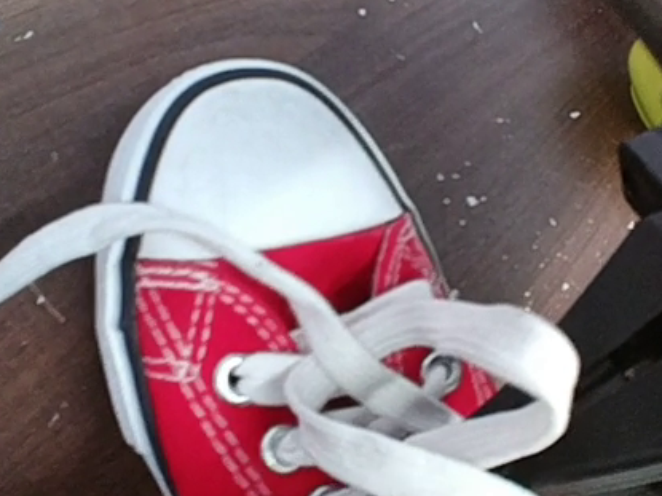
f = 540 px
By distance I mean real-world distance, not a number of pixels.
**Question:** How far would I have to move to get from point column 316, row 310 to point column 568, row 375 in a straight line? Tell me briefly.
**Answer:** Roughly 0.047 metres.

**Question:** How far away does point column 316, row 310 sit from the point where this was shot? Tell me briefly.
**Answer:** Roughly 0.098 metres.

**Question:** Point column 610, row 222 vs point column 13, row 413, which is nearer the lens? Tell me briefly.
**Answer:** It looks like point column 13, row 413 is nearer.

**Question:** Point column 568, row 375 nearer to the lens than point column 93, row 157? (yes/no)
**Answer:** Yes

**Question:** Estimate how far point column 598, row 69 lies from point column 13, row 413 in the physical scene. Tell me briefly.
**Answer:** Roughly 0.331 metres.

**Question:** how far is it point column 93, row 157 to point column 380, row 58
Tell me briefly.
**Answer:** Approximately 0.117 metres.

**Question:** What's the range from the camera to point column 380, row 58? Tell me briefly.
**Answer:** Somewhere near 0.203 metres.

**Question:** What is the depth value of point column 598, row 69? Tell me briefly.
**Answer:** Depth: 0.286 metres.

